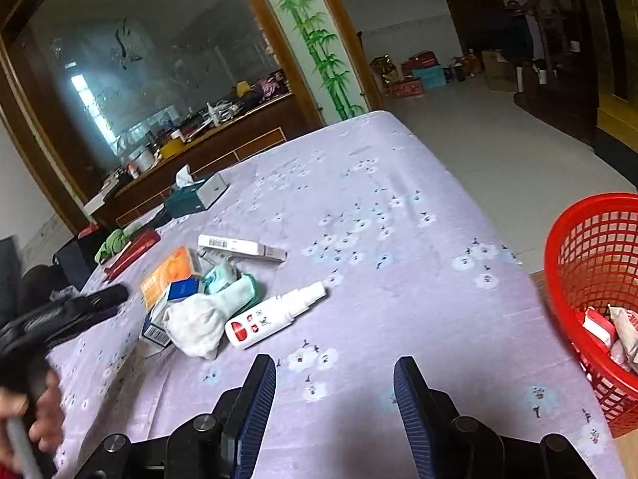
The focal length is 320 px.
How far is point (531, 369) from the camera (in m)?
0.17
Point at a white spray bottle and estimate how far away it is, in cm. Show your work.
Position in the image: (278, 314)
Endpoints: (229, 339), (325, 287)
Span in the image = sqrt((325 - 229)^2 + (339 - 287)^2) = 109 px
Actual span: about 10.1 cm
Depth = focal length * actual span / span in the image = 320 * 10.1 / 109 = 29.7 cm
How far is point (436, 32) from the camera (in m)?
3.24
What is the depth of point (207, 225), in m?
0.57
